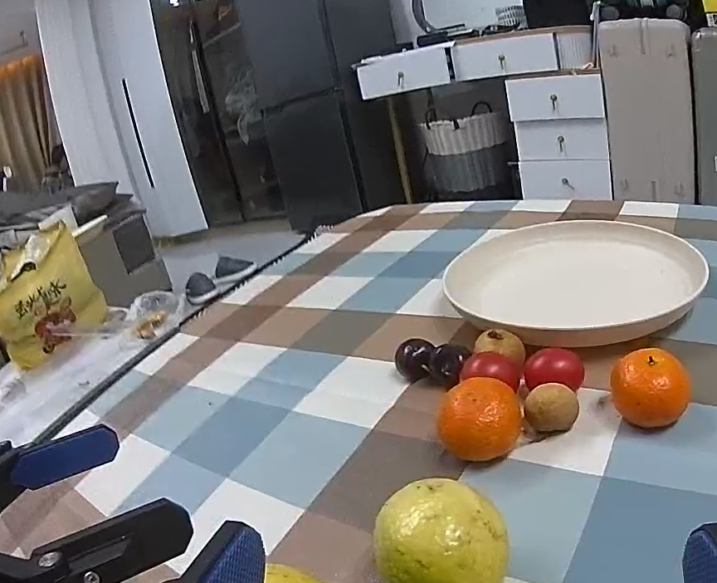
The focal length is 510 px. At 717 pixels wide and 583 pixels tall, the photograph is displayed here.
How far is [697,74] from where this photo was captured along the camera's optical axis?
4.213ft

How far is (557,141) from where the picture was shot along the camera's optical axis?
5.636ft

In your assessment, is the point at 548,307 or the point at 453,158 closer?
the point at 548,307

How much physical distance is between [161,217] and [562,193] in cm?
288.1

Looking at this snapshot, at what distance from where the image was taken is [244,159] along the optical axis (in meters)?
2.91

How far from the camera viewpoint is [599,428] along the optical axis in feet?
0.76

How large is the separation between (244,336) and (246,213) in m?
2.76

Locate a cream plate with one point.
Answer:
[686,276]

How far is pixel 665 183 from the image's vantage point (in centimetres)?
152.1

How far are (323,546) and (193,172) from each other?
334.0cm

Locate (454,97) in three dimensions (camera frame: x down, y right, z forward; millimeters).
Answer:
(-869, 379, 2120)

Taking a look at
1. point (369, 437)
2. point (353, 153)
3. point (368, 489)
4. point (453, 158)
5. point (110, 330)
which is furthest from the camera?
point (353, 153)

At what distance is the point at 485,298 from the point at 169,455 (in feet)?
0.87

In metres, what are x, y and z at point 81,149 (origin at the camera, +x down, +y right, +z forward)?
(-1.118, -2.095, 3.302)

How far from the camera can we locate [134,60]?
3.06 metres

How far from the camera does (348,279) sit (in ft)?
1.72

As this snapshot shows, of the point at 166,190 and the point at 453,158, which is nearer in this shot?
the point at 453,158

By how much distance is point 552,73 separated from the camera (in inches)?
63.60
